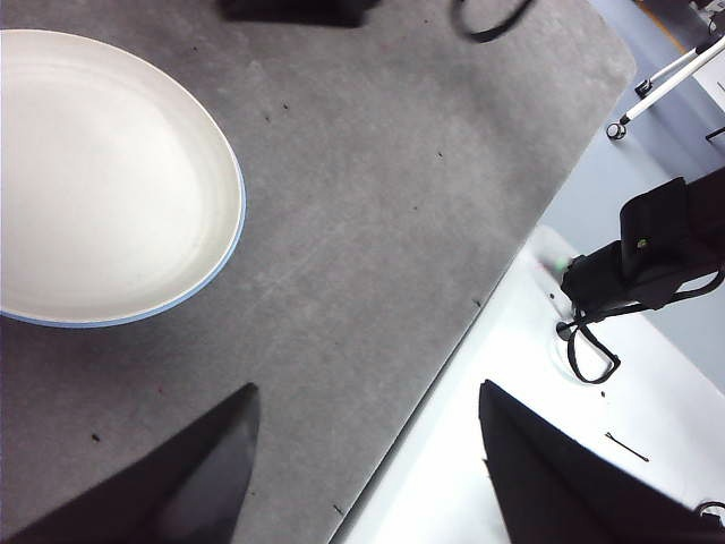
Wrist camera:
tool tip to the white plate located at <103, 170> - 272 millimeters
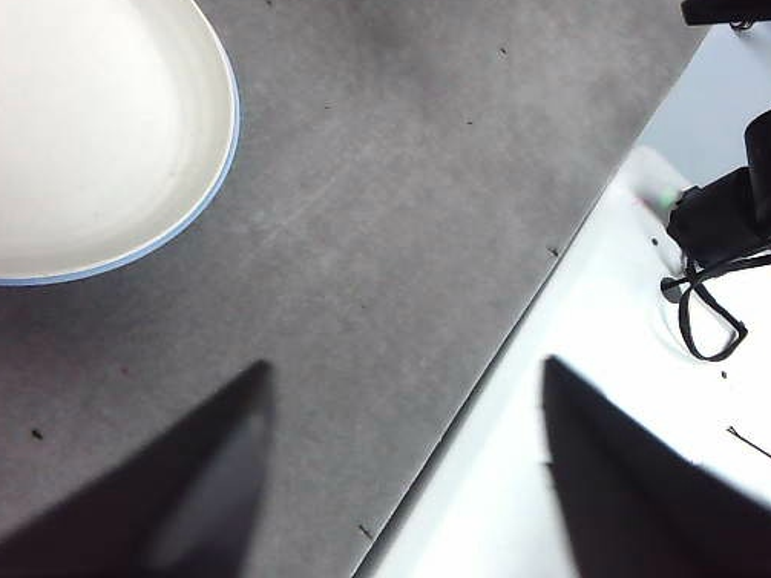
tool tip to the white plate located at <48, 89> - 259 millimeters
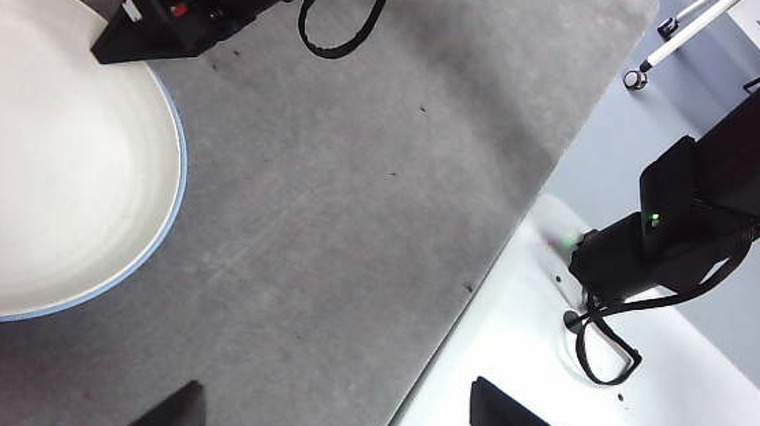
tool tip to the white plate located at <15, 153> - 275 millimeters
